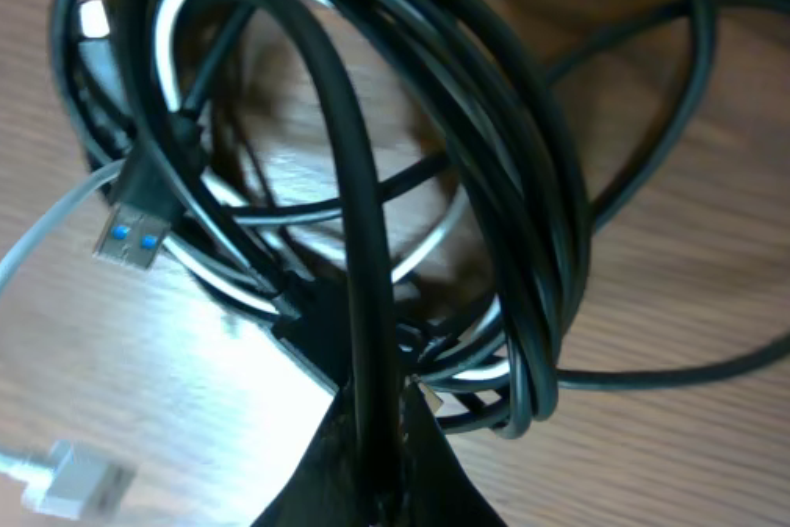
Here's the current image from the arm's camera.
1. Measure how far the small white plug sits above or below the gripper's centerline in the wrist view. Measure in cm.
10.1 centimetres down
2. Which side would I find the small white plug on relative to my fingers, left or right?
left
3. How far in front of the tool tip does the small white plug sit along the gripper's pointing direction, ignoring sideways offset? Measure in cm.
6.6 centimetres
